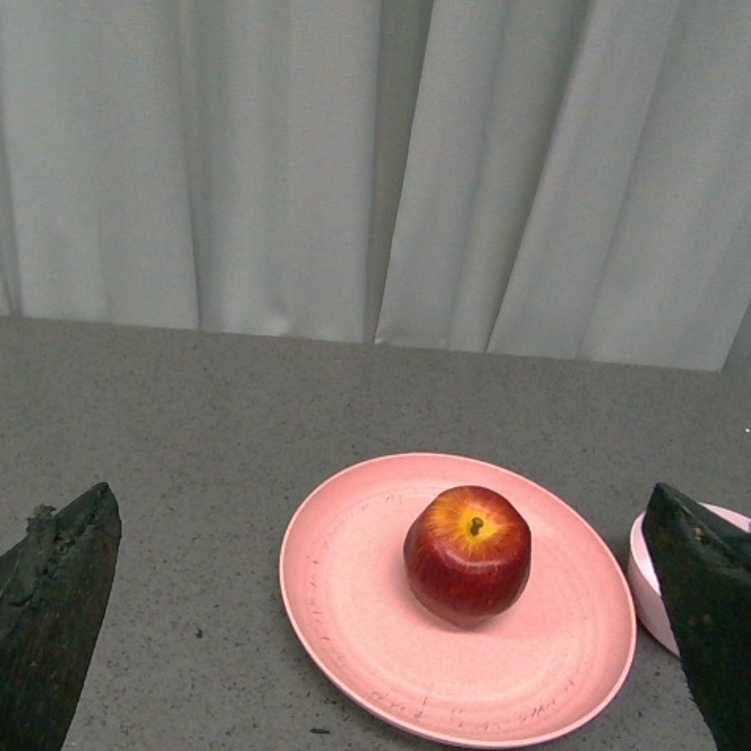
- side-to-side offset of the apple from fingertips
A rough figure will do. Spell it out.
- eight centimetres right
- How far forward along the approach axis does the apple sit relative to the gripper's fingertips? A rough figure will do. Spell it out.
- nineteen centimetres
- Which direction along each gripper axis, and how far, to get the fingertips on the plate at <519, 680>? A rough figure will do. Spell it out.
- eleven centimetres right, then twenty-seven centimetres down, then sixteen centimetres forward
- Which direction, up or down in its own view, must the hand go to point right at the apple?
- down
